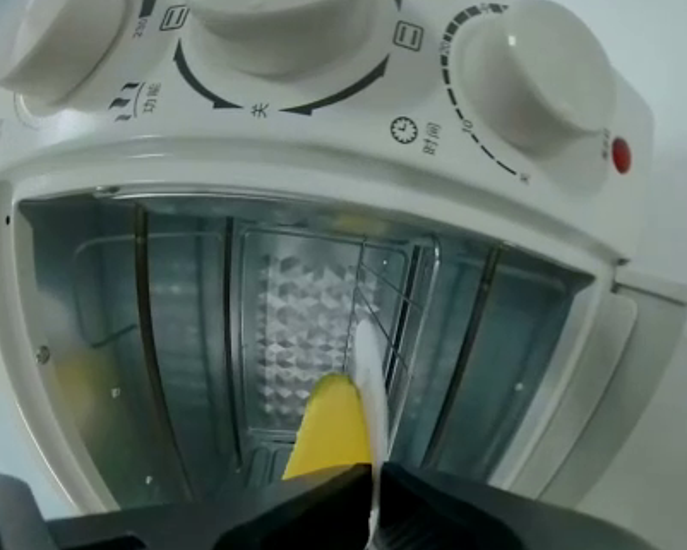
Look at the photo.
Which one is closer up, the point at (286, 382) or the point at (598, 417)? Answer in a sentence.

Checking the point at (286, 382) against the point at (598, 417), the one with less depth is the point at (598, 417).

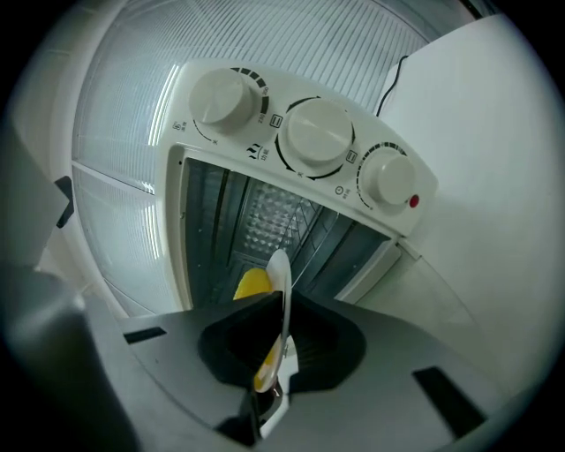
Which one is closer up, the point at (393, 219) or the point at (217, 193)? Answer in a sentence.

Checking the point at (393, 219) against the point at (217, 193), the one with less depth is the point at (393, 219).

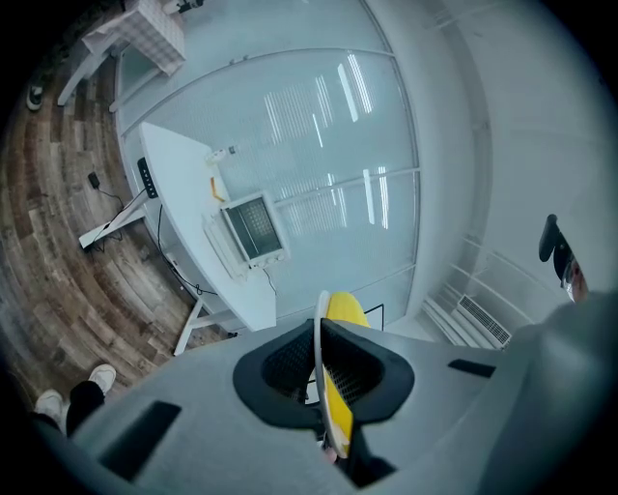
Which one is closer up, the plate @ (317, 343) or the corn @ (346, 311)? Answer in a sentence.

Checking the plate @ (317, 343) against the corn @ (346, 311), the one with less depth is the plate.

